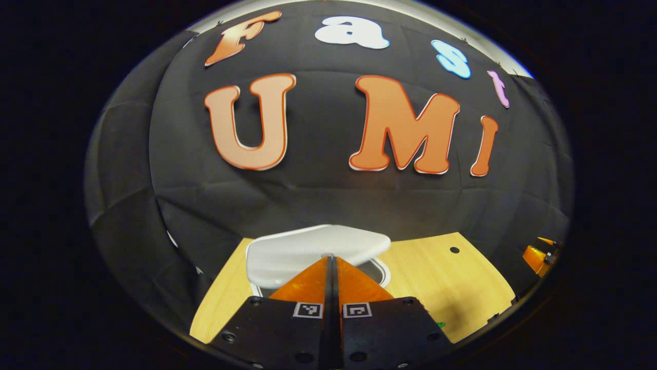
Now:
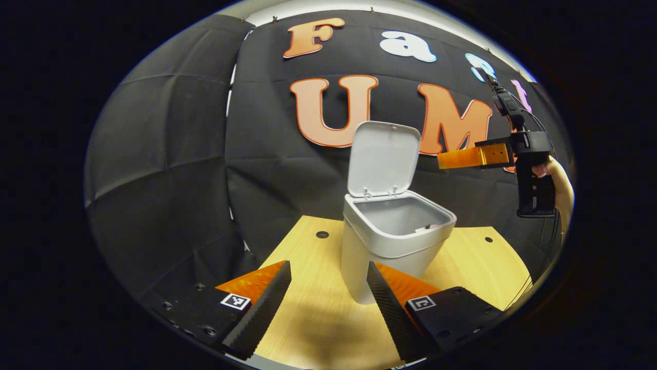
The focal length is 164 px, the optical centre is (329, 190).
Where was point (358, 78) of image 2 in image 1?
[272, 80]
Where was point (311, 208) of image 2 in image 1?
[249, 231]
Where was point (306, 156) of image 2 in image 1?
[228, 180]
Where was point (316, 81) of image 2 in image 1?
[228, 90]
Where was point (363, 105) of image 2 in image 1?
[277, 113]
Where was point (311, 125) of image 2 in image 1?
[227, 145]
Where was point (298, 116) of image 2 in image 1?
[214, 135]
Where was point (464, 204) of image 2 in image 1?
[421, 216]
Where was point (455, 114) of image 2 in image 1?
[408, 114]
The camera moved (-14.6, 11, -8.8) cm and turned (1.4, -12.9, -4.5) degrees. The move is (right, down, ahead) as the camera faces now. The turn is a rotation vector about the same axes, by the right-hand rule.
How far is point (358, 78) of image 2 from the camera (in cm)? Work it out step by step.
In image 1: (272, 80)
Lens distortion: too large to triangulate
Depth ≈ 45.1 cm
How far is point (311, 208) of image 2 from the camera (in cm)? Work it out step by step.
In image 1: (249, 231)
Lens distortion: too large to triangulate
Depth ≈ 84.3 cm
